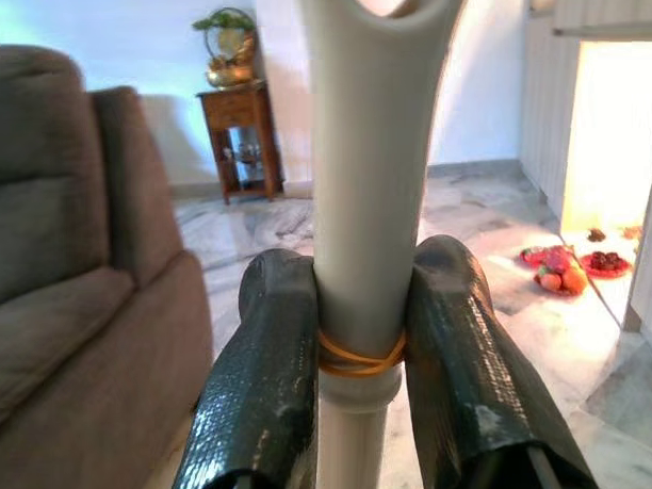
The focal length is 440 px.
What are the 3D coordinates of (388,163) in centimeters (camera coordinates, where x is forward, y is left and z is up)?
(7.0, -1.0, 1.3)

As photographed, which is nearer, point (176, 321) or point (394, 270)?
point (394, 270)

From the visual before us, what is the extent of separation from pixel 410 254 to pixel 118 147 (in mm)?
879

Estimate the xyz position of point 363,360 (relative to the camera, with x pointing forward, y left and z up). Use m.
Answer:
(0.087, -0.008, -0.023)

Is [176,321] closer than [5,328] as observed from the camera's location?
No

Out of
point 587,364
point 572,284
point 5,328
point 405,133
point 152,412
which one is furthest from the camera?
point 572,284

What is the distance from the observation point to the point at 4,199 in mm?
756

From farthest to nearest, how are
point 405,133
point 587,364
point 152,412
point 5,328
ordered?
point 587,364 → point 152,412 → point 5,328 → point 405,133

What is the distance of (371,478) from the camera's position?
5.20 inches

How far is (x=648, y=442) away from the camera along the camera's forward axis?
894mm

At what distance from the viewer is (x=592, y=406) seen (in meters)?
1.00

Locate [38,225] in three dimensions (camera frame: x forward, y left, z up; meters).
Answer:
(0.754, 0.499, 0.033)

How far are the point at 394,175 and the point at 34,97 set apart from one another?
2.890ft

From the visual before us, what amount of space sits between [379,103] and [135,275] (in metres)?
0.87

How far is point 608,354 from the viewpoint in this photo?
1140mm

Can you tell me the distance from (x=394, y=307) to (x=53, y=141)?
0.85 meters

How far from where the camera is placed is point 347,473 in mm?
118

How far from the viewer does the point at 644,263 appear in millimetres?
1108

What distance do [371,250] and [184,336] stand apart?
953 mm

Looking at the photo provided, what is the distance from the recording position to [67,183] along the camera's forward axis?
0.76m

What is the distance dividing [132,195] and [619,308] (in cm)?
135.4

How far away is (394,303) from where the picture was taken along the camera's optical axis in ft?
0.28
